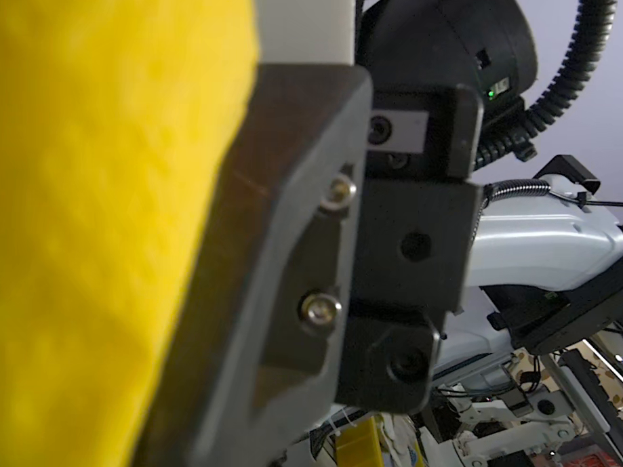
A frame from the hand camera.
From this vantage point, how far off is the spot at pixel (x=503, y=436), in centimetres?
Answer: about 139.2 centimetres
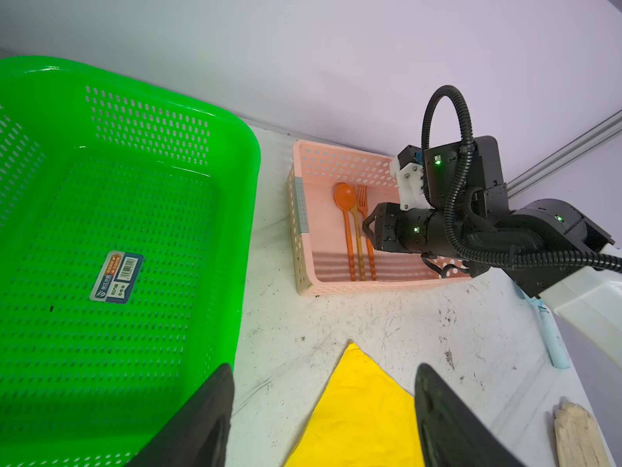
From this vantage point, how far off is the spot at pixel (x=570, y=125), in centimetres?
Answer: about 55.3 centimetres
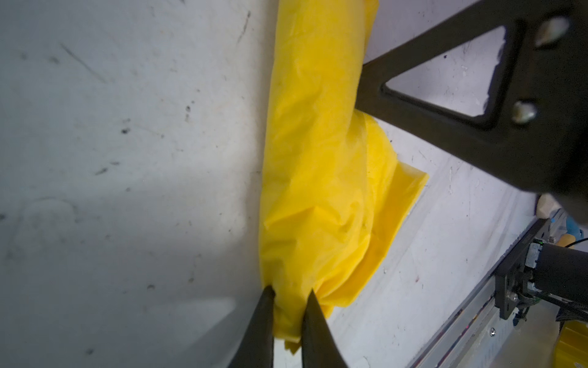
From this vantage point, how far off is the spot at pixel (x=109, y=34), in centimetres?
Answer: about 6.3 centimetres
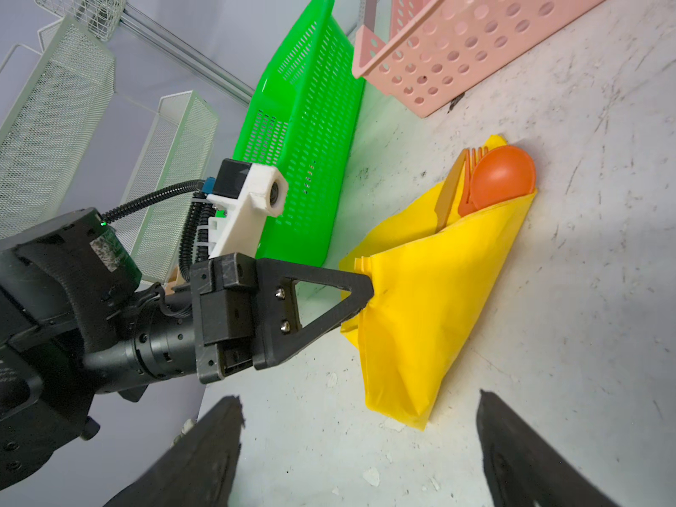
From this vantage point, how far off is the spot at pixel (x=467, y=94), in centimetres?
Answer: about 24.2 centimetres
